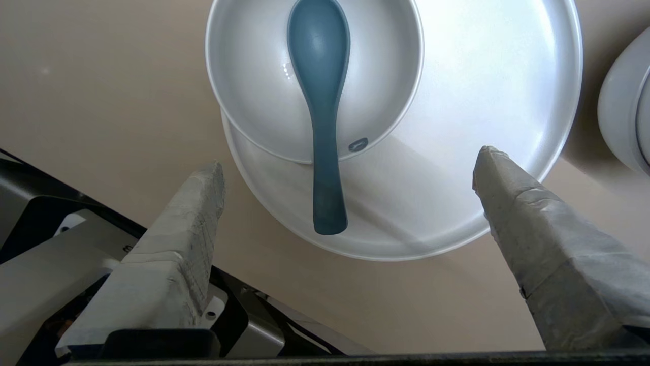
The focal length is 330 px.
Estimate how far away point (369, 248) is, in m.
0.27
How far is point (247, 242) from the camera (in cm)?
28.9
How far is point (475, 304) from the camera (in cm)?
29.1
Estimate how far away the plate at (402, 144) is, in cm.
22.8
